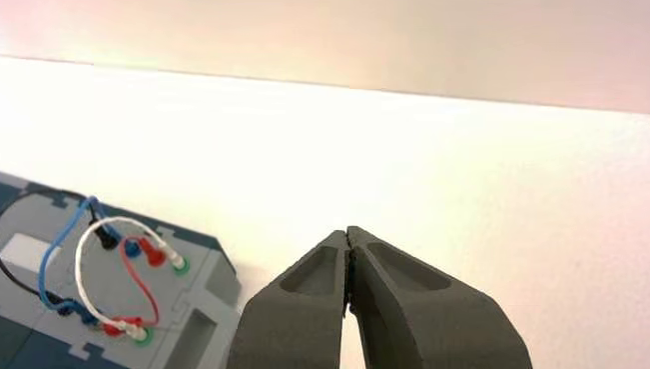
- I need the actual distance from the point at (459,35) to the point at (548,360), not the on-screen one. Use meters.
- Straight line: 0.332 meters.
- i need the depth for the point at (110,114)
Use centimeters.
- The camera is 55.6 centimeters from the point at (110,114).
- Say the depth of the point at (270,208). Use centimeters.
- Somewhere near 46.1 centimeters.
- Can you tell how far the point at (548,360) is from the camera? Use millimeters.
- Looks like 363 millimeters.
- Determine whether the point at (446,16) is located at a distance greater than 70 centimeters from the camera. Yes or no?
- No.
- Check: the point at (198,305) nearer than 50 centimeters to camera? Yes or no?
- Yes.
